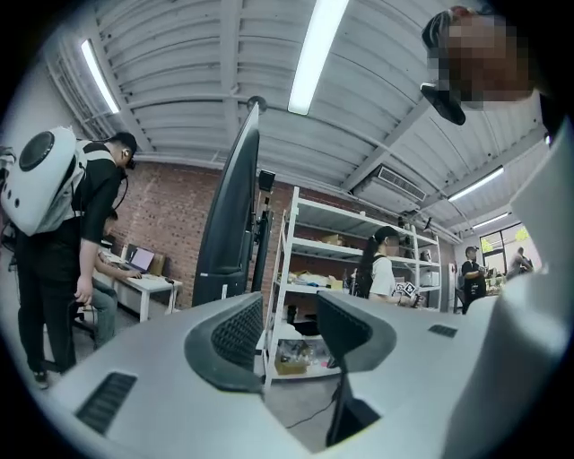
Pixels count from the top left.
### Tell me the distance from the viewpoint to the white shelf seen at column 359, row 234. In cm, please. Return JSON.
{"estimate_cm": 201.7}

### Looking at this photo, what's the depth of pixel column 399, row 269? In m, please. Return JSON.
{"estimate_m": 2.116}

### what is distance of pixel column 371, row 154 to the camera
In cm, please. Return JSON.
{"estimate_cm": 166.8}

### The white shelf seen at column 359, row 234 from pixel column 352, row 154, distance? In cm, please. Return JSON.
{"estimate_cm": 124.8}

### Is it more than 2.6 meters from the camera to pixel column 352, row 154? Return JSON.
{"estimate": false}

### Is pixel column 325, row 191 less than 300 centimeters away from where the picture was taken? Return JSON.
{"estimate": true}

